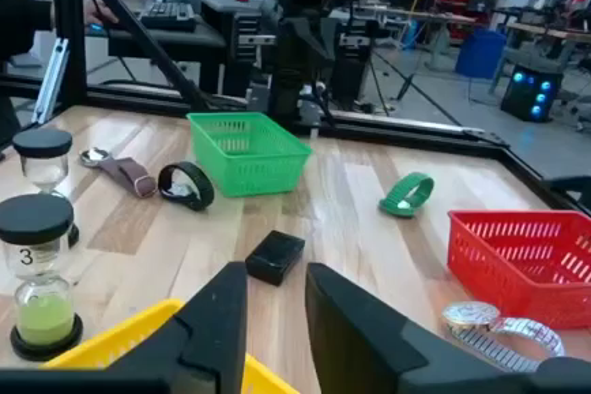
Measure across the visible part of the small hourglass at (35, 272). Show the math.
Real span: about 10.8 cm
Opposite edges: (29, 196), (43, 360)
Span in the image = sqrt((43 - 29)^2 + (360 - 196)^2) = 165 px
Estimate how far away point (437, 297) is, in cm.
38.9
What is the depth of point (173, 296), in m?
0.354
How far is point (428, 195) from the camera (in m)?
0.545
